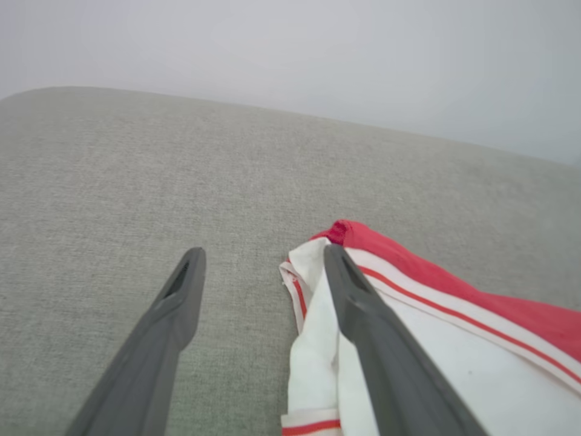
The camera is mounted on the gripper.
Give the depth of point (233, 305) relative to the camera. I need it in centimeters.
17.6

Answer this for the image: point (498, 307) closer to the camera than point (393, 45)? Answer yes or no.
Yes.

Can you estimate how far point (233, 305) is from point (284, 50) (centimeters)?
44.5

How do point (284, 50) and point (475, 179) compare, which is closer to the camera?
point (475, 179)

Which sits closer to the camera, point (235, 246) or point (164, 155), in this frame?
point (235, 246)

